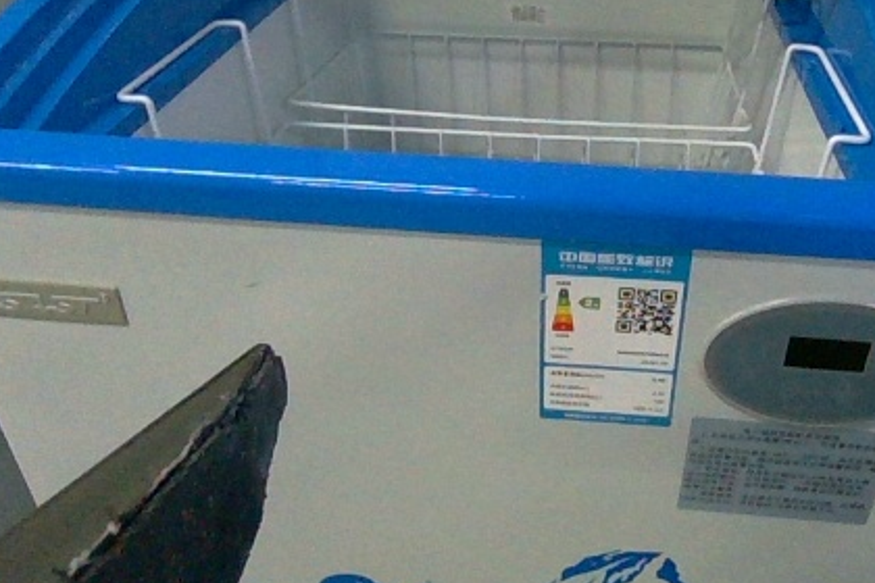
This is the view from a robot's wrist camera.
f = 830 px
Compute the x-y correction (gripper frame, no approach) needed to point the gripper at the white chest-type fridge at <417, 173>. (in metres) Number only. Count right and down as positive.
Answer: -0.060, 0.095
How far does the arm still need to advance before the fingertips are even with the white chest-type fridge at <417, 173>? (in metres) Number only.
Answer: 0.236
